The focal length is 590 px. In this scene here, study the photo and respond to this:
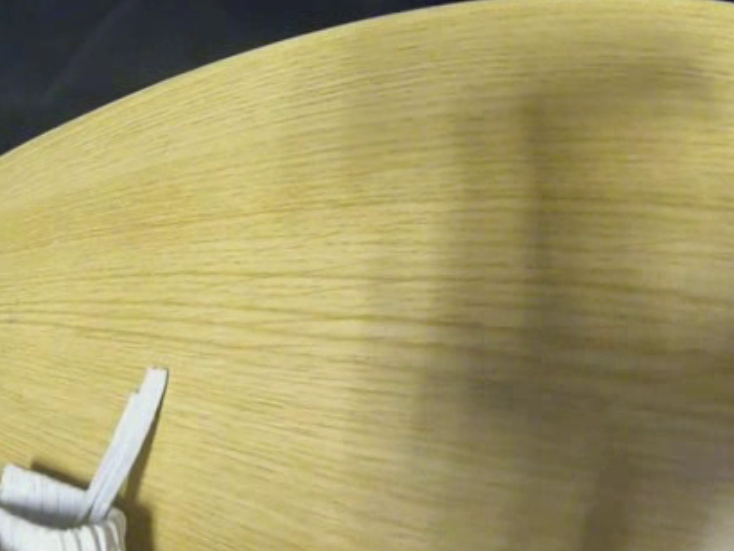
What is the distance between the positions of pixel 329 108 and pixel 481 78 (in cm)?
4.7

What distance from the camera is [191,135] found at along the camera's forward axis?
0.654 ft

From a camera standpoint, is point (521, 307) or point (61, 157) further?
point (61, 157)

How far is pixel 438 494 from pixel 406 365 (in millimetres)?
32

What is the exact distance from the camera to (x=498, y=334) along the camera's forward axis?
12.3 cm

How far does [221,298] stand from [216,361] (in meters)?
0.021

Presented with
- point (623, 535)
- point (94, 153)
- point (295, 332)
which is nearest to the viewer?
point (623, 535)

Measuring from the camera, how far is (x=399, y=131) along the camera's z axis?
15.7 cm

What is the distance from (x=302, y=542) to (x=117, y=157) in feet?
0.588

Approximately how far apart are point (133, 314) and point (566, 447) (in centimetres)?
14.4

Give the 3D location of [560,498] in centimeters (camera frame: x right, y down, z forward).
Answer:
(4.1, 4.4, 10.7)

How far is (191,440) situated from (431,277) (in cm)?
8.6

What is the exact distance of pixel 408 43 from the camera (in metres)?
0.167

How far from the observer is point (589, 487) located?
0.106m

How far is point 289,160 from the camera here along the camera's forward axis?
17.0 centimetres

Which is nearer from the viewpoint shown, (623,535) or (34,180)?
(623,535)

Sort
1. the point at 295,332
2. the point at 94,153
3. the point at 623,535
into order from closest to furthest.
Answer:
the point at 623,535, the point at 295,332, the point at 94,153

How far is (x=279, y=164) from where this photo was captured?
0.563ft

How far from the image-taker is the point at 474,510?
111 mm

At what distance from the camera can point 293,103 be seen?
0.179 meters

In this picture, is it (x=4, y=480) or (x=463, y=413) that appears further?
(x=4, y=480)

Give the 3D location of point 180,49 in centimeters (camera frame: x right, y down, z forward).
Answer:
(-13.9, -24.1, 49.1)

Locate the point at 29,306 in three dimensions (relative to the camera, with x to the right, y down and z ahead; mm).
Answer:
(-146, 10, 231)
